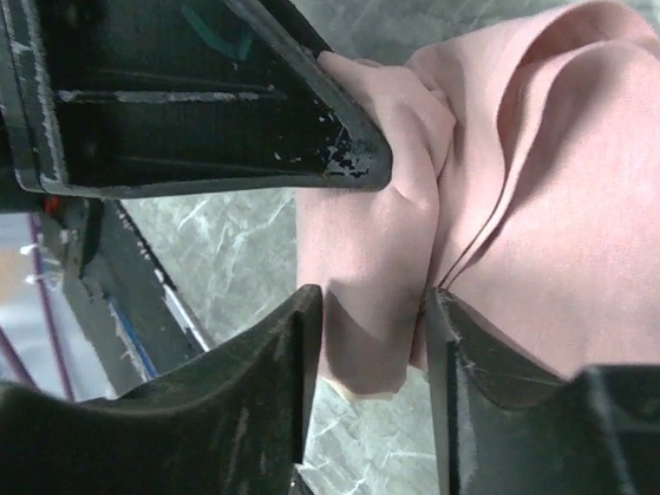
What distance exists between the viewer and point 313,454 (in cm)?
21.6

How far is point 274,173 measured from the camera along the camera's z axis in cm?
13.6

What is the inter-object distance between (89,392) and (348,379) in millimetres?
346

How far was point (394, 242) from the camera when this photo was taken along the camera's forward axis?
13.9 cm

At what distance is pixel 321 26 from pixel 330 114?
0.245 feet

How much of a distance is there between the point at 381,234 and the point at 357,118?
0.031 meters

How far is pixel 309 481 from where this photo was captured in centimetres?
22.0

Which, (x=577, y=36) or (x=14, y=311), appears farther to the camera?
(x=14, y=311)

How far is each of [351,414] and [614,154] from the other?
0.439 ft

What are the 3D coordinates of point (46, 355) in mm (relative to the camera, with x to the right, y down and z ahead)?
(-261, 99, 514)

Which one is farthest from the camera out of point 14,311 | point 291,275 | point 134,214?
point 14,311

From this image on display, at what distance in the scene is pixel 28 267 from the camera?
1.751 feet

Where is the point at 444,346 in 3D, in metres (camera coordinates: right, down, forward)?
(0.023, 0.020, 0.100)

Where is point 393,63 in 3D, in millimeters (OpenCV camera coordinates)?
(21, -59, 161)

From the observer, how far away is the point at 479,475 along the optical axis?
0.064 meters

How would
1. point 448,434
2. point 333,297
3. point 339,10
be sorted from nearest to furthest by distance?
point 448,434
point 333,297
point 339,10

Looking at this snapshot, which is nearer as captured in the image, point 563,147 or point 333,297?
point 563,147

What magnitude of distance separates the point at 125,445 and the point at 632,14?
12.0cm

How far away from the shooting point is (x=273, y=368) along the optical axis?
0.098 metres

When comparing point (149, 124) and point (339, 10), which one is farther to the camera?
point (339, 10)

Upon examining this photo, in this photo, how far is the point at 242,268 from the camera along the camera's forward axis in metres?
0.244

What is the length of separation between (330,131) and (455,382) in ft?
0.237

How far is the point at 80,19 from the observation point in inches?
4.49
